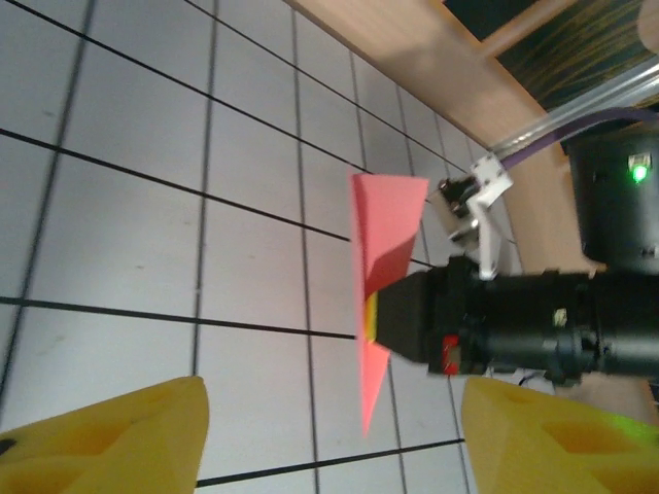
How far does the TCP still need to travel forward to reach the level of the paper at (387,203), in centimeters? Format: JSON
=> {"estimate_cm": 21.1}
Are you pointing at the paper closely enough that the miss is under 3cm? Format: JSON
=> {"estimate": false}
